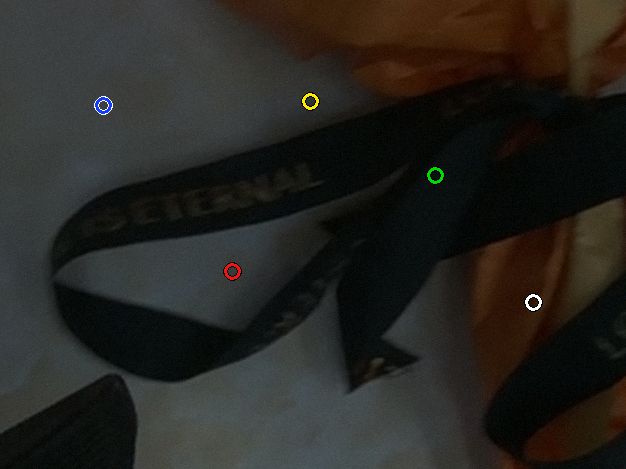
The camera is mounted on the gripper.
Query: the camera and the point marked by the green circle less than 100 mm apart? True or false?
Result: False.
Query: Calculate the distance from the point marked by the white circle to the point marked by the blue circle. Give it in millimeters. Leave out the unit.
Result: 154
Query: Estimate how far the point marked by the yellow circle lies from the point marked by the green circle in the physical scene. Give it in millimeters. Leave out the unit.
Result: 63
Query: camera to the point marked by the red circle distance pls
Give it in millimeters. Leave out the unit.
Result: 329
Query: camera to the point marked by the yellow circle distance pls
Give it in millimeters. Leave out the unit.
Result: 333
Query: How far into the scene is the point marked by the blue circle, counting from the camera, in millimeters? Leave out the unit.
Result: 320
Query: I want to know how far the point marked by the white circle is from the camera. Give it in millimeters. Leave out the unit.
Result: 300
